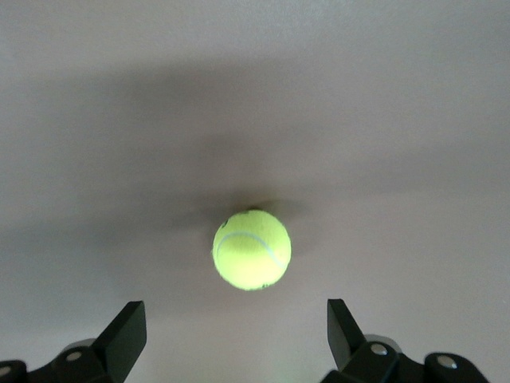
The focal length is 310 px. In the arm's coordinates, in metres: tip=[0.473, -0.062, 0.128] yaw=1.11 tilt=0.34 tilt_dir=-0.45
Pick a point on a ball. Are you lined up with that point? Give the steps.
Ball: at (252, 250)
Where the gripper would land: (242, 193)
Error right in the picture ≈ 0.008 m
Error up in the picture ≈ -0.026 m
Picture right, in the arm's axes = (cos(yaw), sin(yaw)) = (cos(1.11), sin(1.11)) = (0.445, 0.896)
Picture up, in the arm's axes = (-sin(yaw), cos(yaw)) = (-0.896, 0.445)
Move = error right * picture right + error up * picture up = 0.008 * (0.445, 0.896) + (-0.026) * (-0.896, 0.445) = (0.027, -0.004) m
Goal = tip + move = (0.473, -0.062) + (0.027, -0.004) = (0.500, -0.066) m
Length of the move = sqrt(0.027^2 + (-0.004)^2) = 0.027 m
Lined up (within 0.02 m)? 0.027 >= 0.02, so no
